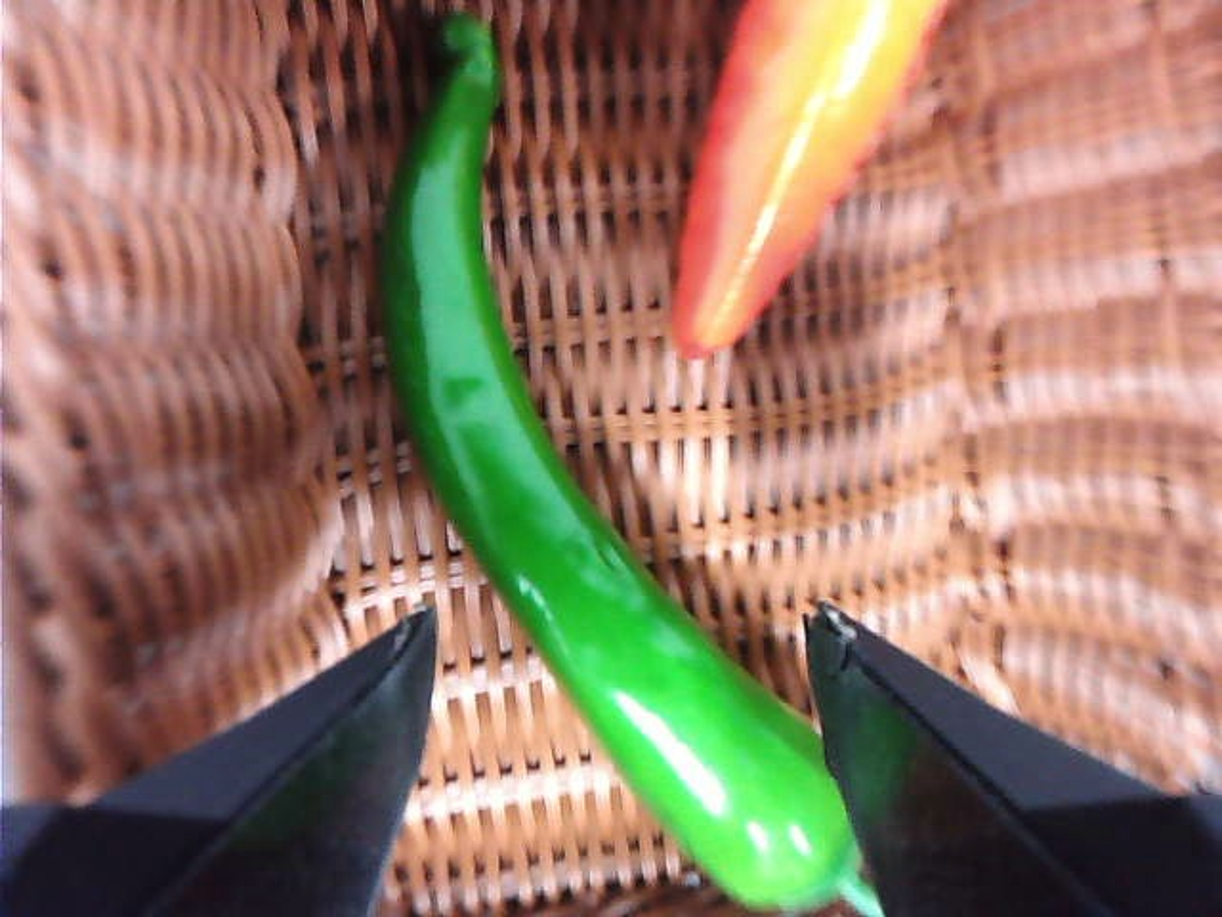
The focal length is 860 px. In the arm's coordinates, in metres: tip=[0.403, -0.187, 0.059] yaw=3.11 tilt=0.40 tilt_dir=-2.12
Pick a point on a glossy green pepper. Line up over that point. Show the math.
Glossy green pepper: pixel (554, 554)
Going straight down, the gripper lands at: (609, 619)
Gap right in the image: about -0.009 m
Gap up in the image: about 0.011 m
Image right, in the arm's axes = (cos(yaw), sin(yaw)) = (cos(3.11), sin(3.11)) = (-1.000, 0.032)
Image up, in the arm's axes = (-sin(yaw), cos(yaw)) = (-0.032, -1.000)
Move = gap right * image right + gap up * image up = -0.009 * (-1.000, 0.032) + 0.011 * (-0.032, -1.000) = (0.009, -0.011) m
Goal = tip + move = (0.403, -0.187) + (0.009, -0.011) = (0.412, -0.198) m
Length of the move = sqrt(0.009^2 + (-0.011)^2) = 0.014 m
Already lined up (within 0.02 m)? 0.014 < 0.02, so yes
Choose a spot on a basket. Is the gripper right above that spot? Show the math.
Basket: pixel (172, 383)
Going straight down, the gripper lands at: (609, 619)
Gap right in the image: about -0.065 m
Gap up in the image: about 0.039 m
Image right, in the arm's axes = (cos(yaw), sin(yaw)) = (cos(3.11), sin(3.11)) = (-1.000, 0.032)
Image up, in the arm's axes = (-sin(yaw), cos(yaw)) = (-0.032, -1.000)
Move = gap right * image right + gap up * image up = -0.065 * (-1.000, 0.032) + 0.039 * (-0.032, -1.000) = (0.064, -0.041) m
Goal = tip + move = (0.403, -0.187) + (0.064, -0.041) = (0.467, -0.228) m
Length of the move = sqrt(0.064^2 + (-0.041)^2) = 0.076 m
Lined up (within 0.02 m)? 0.076 >= 0.02, so no
